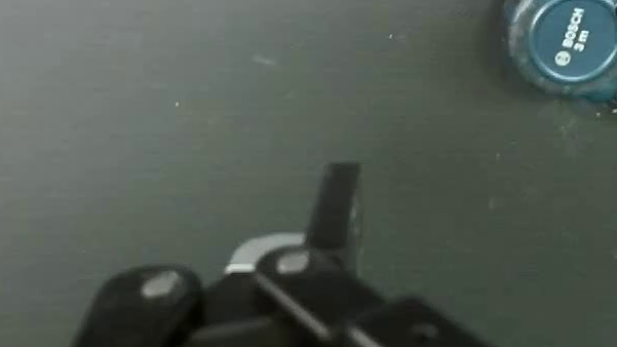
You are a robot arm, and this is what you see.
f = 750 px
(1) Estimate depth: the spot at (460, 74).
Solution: Roughly 36.4 cm.
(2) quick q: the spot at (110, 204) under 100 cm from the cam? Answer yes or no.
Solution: Yes
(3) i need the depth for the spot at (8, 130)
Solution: Maybe 42.3 cm.
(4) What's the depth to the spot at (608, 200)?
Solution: The spot at (608, 200) sits about 38.6 cm away.
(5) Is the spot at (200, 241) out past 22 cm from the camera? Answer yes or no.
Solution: Yes
